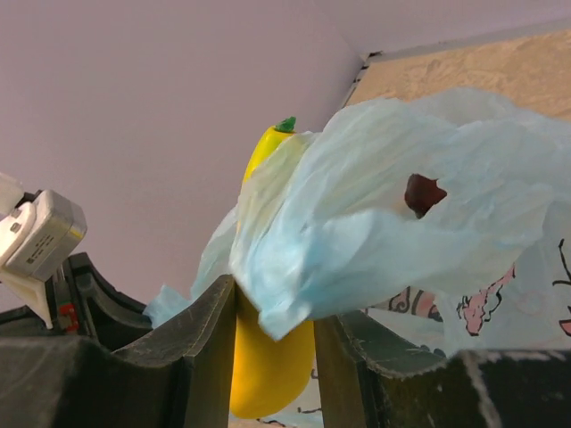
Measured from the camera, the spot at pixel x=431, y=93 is 20.9 inches away.
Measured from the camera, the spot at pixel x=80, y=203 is 22.5 inches away.
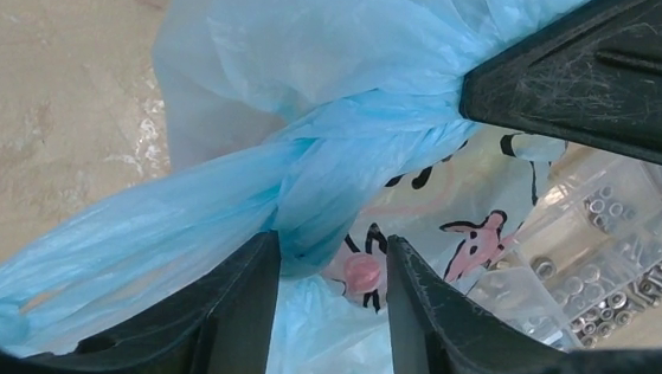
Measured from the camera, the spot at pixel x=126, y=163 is 11.9 inches away.
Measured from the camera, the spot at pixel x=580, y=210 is 12.6 inches away.
